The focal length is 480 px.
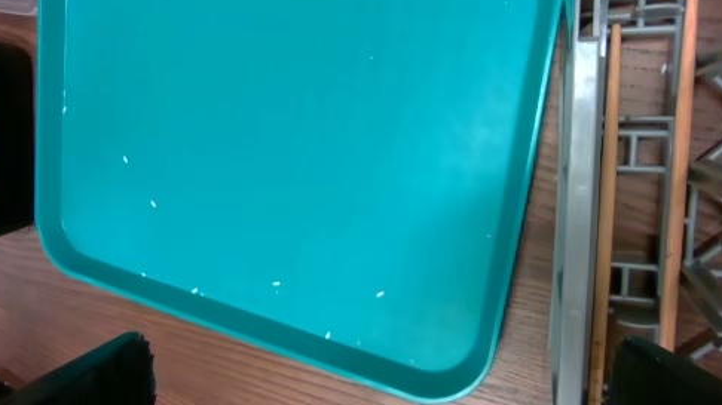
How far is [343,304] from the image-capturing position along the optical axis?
0.34 metres

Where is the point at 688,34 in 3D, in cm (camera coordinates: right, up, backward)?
(16.0, 8.2, -22.4)

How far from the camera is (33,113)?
1.478 ft

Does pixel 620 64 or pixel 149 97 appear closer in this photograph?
pixel 620 64

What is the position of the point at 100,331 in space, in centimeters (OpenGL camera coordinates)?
(-23.9, -11.8, -45.5)

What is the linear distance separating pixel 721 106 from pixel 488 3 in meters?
0.14

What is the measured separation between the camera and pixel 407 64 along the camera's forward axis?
11.89 inches

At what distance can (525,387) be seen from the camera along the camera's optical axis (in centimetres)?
30.3

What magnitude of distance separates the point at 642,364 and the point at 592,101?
11.9 cm

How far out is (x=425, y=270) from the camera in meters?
0.32

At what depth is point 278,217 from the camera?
35.5 cm

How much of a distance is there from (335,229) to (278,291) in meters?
0.07

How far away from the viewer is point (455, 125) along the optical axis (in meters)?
0.29

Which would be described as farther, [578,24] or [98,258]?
[98,258]

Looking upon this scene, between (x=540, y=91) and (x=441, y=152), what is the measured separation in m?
0.07

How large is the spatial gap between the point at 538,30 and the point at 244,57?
20.3 centimetres

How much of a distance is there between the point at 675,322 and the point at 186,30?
373mm

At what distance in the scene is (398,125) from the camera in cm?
31.0

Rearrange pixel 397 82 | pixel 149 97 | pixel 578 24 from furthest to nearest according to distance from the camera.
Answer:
pixel 149 97 > pixel 397 82 > pixel 578 24

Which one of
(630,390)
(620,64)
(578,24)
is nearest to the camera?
(630,390)

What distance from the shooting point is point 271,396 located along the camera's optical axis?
1.266 feet

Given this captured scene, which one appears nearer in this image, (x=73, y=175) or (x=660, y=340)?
(x=660, y=340)

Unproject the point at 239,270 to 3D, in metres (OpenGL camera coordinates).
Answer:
(-0.093, -0.052, -0.377)
